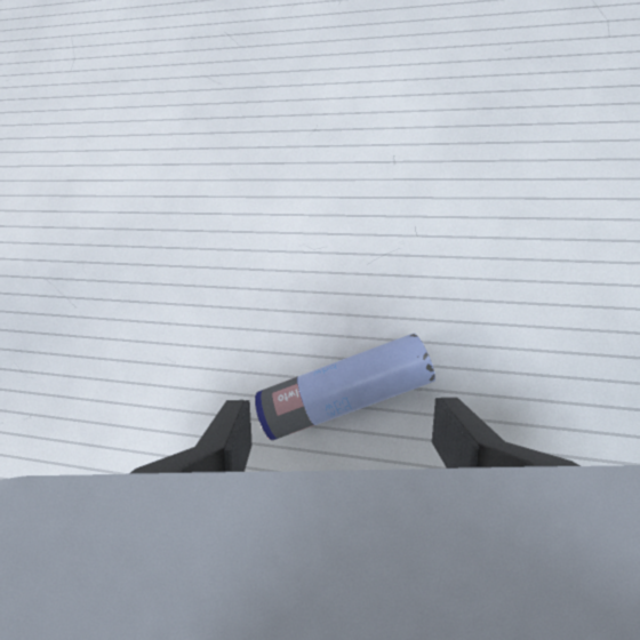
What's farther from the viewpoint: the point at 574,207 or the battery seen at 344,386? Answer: The point at 574,207
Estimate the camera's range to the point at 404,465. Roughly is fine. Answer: 5 in
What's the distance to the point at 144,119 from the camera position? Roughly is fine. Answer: 8 in
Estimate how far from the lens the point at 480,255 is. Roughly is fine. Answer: 6 in
